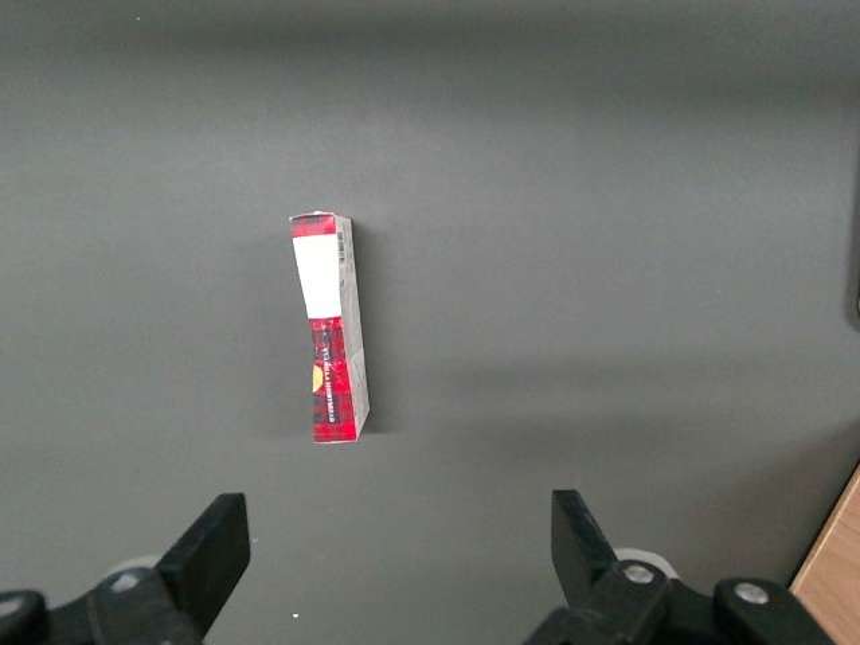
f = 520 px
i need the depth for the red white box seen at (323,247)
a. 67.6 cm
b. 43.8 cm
b
